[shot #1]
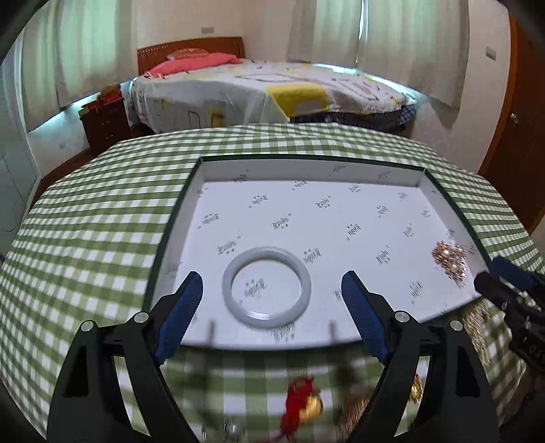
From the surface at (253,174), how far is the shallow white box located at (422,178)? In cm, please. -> Around 25.8 cm.
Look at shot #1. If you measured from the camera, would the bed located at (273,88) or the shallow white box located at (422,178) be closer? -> The shallow white box.
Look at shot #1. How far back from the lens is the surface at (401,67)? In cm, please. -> Around 100.4 cm.
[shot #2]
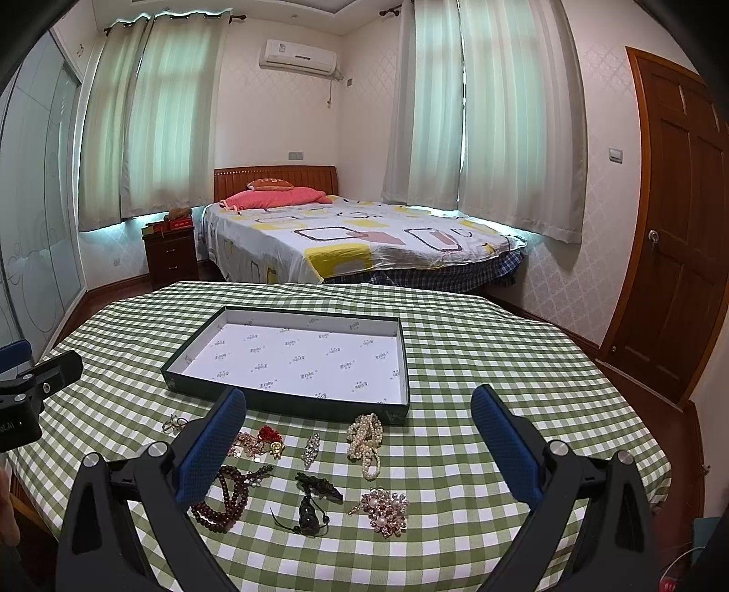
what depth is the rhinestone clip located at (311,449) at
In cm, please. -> Around 26.5 cm.
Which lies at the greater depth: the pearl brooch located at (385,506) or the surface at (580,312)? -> The surface at (580,312).
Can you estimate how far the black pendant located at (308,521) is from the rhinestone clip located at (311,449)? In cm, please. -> Around 8.7 cm.
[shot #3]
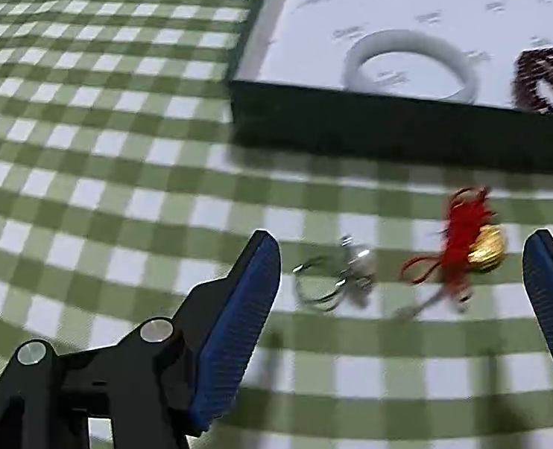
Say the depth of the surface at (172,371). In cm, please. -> Around 8.1 cm.
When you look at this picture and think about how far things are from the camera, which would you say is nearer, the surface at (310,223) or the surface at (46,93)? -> The surface at (310,223).
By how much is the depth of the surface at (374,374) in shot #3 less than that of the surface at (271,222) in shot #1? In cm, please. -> 6.9 cm.
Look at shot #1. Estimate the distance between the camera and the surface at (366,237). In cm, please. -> Around 20.1 cm.
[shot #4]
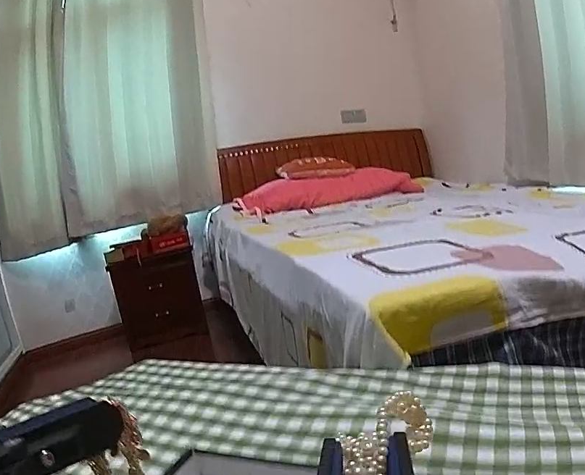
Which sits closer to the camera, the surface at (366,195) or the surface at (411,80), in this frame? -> The surface at (366,195).
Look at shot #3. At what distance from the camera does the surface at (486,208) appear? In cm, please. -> Around 17.4 cm.
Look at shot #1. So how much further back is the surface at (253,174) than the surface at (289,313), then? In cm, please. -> Around 11.7 cm.
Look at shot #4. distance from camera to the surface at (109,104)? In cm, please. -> Around 231.0 cm.
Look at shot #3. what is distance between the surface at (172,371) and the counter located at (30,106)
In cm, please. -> Around 19.8 cm.
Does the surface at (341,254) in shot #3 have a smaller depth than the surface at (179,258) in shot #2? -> Yes.
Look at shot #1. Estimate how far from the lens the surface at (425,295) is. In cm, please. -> Around 15.0 cm.
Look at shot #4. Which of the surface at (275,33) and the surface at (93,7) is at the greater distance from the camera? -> The surface at (275,33).
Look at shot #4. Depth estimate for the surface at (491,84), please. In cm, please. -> Around 221.2 cm.
